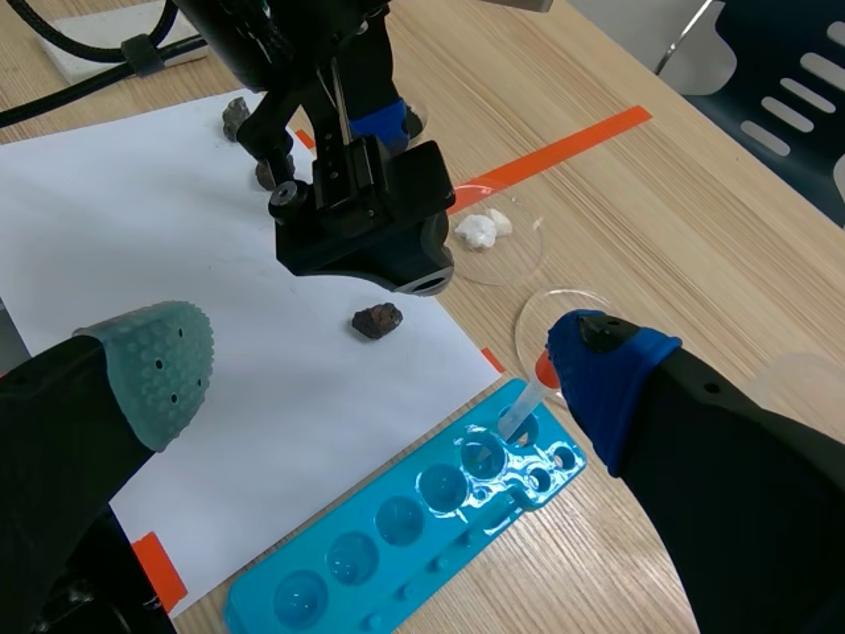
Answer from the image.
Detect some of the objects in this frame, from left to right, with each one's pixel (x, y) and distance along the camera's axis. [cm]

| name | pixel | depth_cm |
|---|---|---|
| orange tape strip | [149, 551] | 23.9 |
| dark brown rock | [236, 112] | 36.3 |
| dark brown rock | [264, 176] | 34.9 |
| white paper sheet | [316, 383] | 29.8 |
| dark brown rock | [375, 322] | 30.5 |
| white rock | [478, 231] | 36.6 |
| white rock | [503, 226] | 37.8 |
| clear petri dish | [514, 258] | 37.9 |
| clear petri dish | [548, 305] | 36.5 |
| orange tape strip | [557, 152] | 45.0 |
| black plastic chair | [792, 119] | 97.1 |
| clear petri dish | [807, 388] | 38.2 |

